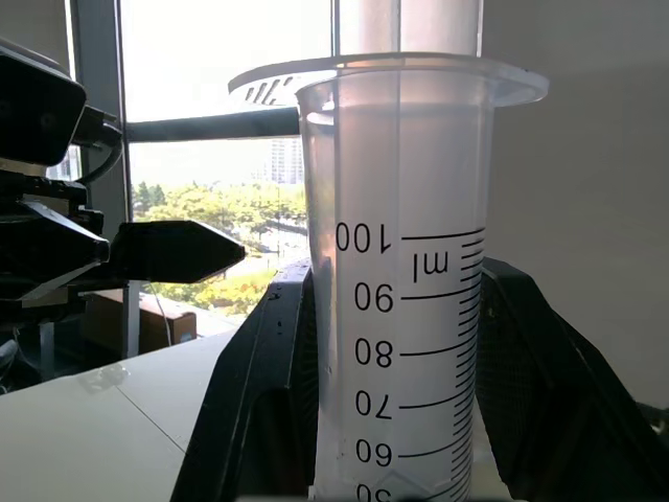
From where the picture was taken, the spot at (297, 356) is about 7 centimeters away.
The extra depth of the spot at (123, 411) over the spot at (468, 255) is 41 centimeters.
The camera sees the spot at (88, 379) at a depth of 56 centimeters.
